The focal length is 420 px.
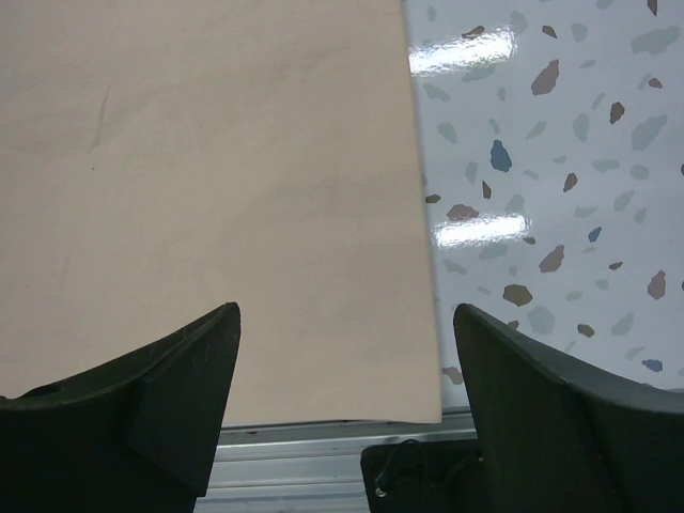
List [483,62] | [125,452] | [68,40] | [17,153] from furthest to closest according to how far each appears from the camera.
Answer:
[17,153], [68,40], [483,62], [125,452]

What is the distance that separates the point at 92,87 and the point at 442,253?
272mm

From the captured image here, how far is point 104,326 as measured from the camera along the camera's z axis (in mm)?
348

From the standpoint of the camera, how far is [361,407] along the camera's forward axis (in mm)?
344

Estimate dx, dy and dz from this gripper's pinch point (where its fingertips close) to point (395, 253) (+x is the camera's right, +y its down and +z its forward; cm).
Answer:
(3.4, -2.5, 15.3)

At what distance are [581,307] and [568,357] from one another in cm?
23.8

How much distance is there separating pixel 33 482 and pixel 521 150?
0.287m

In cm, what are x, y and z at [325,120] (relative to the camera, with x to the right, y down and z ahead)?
(-1.7, -9.5, 28.0)

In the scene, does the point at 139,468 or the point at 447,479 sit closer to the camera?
the point at 139,468

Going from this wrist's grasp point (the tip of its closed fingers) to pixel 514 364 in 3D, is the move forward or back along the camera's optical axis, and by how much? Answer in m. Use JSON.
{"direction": "back", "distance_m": 0.055}

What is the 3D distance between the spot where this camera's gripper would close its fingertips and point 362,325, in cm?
17.5

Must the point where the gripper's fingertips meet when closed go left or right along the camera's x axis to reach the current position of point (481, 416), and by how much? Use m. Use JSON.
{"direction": "right", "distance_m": 0.039}

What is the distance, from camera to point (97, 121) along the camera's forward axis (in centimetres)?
29.5

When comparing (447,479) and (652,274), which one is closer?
(652,274)

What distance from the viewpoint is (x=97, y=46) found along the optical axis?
28.0 cm

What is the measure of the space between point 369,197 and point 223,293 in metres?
0.135

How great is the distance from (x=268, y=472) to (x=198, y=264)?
20.2cm

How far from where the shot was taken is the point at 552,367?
0.087m

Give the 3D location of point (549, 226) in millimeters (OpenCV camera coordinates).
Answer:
(137, -26, 287)

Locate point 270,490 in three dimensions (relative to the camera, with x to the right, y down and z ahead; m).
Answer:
(-0.073, 0.209, 0.384)

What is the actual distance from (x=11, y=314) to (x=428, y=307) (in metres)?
0.350

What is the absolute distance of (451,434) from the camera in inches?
13.55

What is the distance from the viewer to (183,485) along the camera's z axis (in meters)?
0.098

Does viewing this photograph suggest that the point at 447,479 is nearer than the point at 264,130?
No

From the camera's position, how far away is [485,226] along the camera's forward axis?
0.292 metres

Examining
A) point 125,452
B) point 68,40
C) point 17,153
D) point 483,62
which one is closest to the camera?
point 125,452

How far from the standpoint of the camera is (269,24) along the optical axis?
0.266 meters
